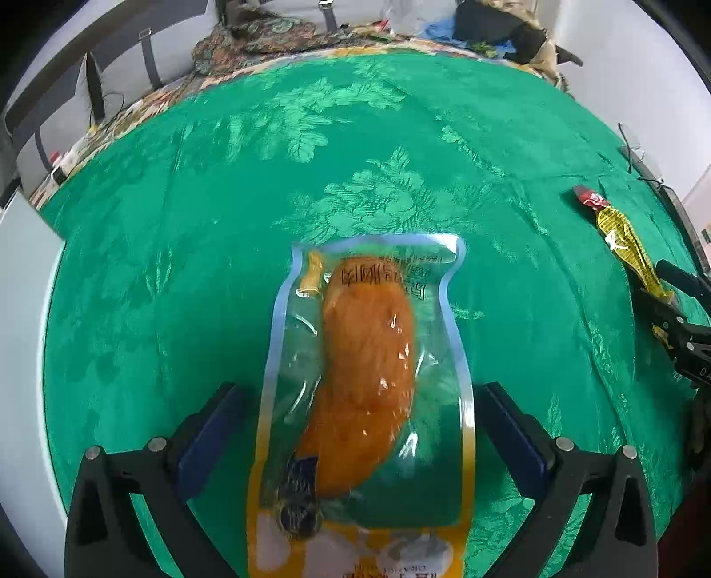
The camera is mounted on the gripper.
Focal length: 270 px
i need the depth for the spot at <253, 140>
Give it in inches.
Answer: Somewhere near 7.5 in.
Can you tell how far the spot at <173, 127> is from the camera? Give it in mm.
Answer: It's roughly 222 mm from the lens.
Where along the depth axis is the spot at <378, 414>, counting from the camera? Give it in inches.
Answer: Depth: 3.4 in.
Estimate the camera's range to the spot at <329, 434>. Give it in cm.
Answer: Depth: 8.3 cm.
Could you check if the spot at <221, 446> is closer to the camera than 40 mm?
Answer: No
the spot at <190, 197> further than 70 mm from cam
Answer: Yes
